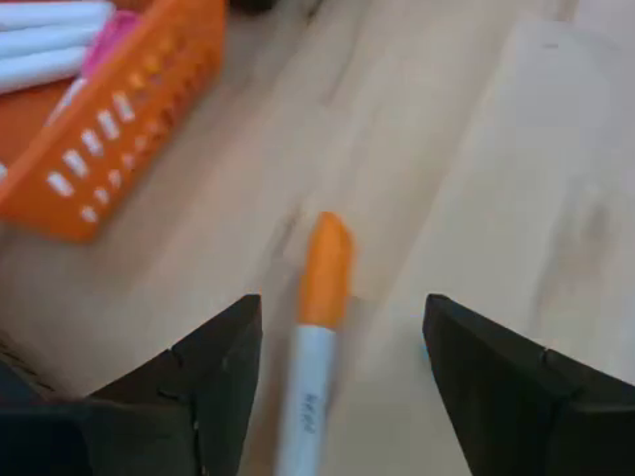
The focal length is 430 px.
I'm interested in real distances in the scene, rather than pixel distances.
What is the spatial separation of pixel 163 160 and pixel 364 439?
0.120 meters

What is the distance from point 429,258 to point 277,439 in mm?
76

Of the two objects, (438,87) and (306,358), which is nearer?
(306,358)

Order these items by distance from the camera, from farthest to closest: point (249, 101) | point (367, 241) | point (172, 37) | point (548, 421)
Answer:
1. point (249, 101)
2. point (367, 241)
3. point (172, 37)
4. point (548, 421)

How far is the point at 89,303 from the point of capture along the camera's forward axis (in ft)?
0.462

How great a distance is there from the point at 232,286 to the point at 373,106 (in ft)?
0.291

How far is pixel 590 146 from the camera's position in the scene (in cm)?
16.4

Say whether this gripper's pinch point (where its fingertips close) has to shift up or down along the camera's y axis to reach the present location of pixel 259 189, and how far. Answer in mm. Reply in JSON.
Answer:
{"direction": "up", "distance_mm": 38}

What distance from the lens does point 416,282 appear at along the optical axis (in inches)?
5.69

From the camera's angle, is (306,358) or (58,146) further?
(306,358)

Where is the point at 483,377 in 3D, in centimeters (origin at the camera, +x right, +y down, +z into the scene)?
(3.0, 2.6, 7.9)

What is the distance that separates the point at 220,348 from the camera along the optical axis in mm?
74

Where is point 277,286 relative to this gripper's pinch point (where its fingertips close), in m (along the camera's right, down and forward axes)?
(-0.021, -0.004, 0.034)

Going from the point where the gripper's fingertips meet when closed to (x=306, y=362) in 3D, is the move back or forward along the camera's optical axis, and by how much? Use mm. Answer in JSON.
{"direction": "forward", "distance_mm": 19}

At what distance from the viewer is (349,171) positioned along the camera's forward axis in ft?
0.522

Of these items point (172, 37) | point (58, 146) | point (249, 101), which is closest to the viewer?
point (58, 146)

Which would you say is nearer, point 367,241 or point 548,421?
point 548,421

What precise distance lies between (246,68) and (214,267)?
0.086m

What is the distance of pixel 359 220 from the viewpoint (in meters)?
0.152

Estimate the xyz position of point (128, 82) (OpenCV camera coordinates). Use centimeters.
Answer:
(-5.3, -4.4, 11.8)

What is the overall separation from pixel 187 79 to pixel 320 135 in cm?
5.2

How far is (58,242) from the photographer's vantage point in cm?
14.8

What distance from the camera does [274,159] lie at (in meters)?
0.161

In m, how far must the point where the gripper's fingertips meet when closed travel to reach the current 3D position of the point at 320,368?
0.027

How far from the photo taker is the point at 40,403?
3.5cm

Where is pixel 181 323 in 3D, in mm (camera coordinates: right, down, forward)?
(-45, 28, 139)

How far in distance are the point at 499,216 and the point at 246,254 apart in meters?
0.090
